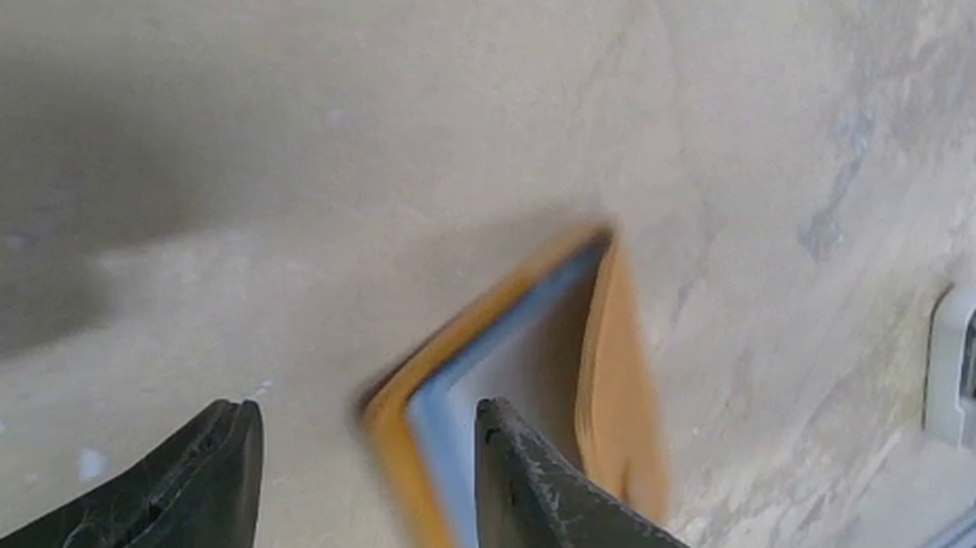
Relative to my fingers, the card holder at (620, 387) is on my right.
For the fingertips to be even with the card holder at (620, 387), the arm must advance 7 centimetres.
